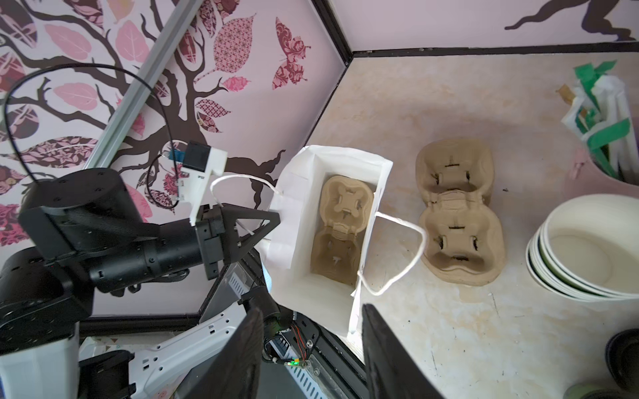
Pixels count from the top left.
In image terms, the vertical direction the bag at (305,183) must move to reach the tan moulded-pulp two-cup carrier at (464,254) is down.
In order to be centred horizontally, the tan moulded-pulp two-cup carrier would have to be shifted to the left.
The photo shows the bag at (305,183), relative to the tan moulded-pulp two-cup carrier, on the left.
